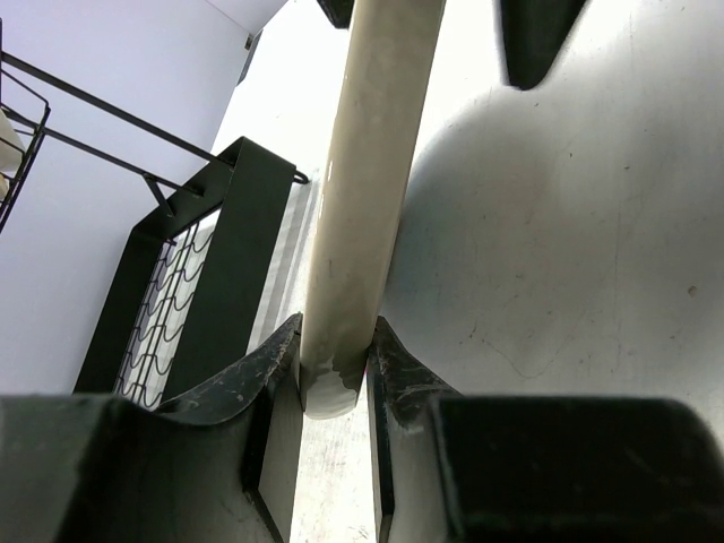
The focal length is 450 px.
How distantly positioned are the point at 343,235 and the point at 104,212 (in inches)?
26.32

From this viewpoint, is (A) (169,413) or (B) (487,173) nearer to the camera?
(A) (169,413)

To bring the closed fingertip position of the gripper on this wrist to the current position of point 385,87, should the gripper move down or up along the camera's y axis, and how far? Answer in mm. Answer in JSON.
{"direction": "up", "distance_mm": 52}

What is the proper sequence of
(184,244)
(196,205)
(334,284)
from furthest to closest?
(184,244), (196,205), (334,284)

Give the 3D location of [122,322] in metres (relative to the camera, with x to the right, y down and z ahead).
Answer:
(-0.331, 0.068, 0.634)

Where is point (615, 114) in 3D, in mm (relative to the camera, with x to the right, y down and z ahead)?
(115, -71, 193)

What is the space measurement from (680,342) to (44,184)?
0.715m

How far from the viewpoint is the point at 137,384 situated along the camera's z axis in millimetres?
526

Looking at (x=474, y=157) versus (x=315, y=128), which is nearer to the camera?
(x=474, y=157)

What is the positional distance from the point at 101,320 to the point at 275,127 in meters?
0.366

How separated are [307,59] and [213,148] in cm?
26.6

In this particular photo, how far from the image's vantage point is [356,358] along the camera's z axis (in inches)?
4.22

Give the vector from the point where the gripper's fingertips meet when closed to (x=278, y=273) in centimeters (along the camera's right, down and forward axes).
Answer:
(-5.8, -1.9, 23.0)

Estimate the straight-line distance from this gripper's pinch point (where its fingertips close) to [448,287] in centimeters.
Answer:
9.8

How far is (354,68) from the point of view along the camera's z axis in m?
0.083

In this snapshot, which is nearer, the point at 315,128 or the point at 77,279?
the point at 315,128

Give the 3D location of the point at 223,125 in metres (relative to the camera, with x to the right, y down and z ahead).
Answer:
(-0.211, -0.244, 0.717)

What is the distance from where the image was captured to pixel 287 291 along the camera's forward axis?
1.175ft

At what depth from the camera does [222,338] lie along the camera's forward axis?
317 mm

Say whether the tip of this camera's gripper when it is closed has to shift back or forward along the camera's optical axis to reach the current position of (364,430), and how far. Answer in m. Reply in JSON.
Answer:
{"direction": "forward", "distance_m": 0.091}

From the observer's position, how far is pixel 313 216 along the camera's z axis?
1.221 feet

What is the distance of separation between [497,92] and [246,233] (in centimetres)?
19.9

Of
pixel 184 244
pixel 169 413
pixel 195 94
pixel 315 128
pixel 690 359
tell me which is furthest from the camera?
pixel 195 94

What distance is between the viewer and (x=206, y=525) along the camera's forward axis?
0.061m

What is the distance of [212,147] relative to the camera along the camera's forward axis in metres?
0.759

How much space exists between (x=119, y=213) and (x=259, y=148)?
40.9cm

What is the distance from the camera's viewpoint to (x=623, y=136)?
0.187m
